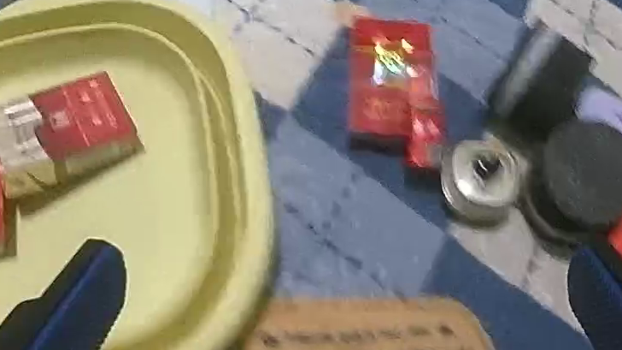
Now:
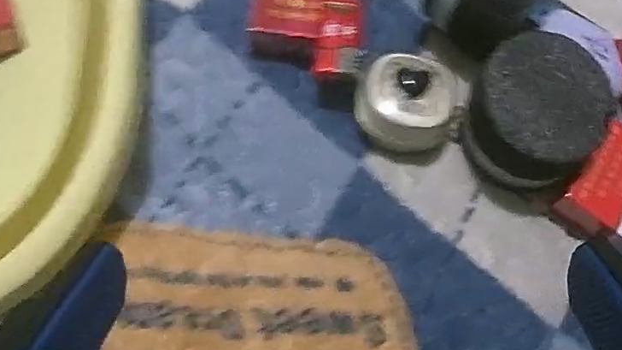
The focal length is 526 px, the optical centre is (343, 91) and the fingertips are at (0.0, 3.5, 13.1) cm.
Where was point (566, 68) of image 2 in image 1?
[606, 152]
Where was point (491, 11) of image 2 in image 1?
[546, 108]
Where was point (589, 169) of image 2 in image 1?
out of view
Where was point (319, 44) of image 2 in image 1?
[411, 141]
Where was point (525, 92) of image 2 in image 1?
[575, 173]
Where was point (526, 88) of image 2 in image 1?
[576, 170]
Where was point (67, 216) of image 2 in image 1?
[238, 303]
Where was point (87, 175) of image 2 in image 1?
[249, 268]
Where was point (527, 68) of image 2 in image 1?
[576, 155]
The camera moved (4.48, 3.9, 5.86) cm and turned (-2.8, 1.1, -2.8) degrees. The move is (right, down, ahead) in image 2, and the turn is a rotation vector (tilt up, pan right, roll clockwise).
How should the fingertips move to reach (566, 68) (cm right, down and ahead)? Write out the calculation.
Same point in image 1: (606, 152)
Lens distortion: too large to triangulate
Estimated depth ≈ 23.3 cm
Right of the camera ≈ 10.6 cm
Down from the camera ≈ -1.1 cm
Offset = (right, down, depth) - fingertips = (10.6, -1.1, 23.3) - (0.0, 3.5, 13.1) = (10.6, -4.6, 10.2) cm
Is that point where the fingertips would close? no
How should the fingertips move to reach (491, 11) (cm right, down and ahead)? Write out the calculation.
Same point in image 1: (546, 108)
Lens distortion: small
With the camera's turn undone = (546, 108) rotated by (2.8, -1.1, 2.8) degrees = (534, 92)
Shift in y = 92 - 11 = 81 px
Pixels from centre = 92 - 91 = 1 px
Depth = (focal length · move down - pixels from centre · move ahead) / shift = (526 · 3.9 - 1 · 5.86) / 81 = (2051.4 - 5.86) / 81 = 2045.54 / 81 = 25.3 cm
Right of the camera ≈ 7.4 cm
Down from the camera ≈ -4.0 cm
Offset = (right, down, depth) - fingertips = (7.4, -4.0, 25.3) - (0.0, 3.5, 13.1) = (7.4, -7.5, 12.2) cm
Is that point where the fingertips would close? no
